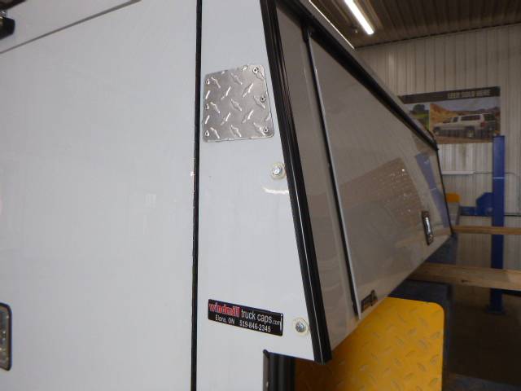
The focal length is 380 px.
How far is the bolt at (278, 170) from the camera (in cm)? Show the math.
Edge pixels: (278, 162), (278, 179)
True size ≈ 2.2 cm
Size in pixels = 179 - 162 = 17 px
Depth = focal length · true size / size in pixels = 380 · 2.2 / 17 = 49.2 cm
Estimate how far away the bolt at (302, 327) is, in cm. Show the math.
Edge pixels: (301, 318), (301, 334)
True size ≈ 2.0 cm
Size in pixels = 334 - 318 = 16 px
Depth = focal length · true size / size in pixels = 380 · 2.0 / 16 = 47.5 cm
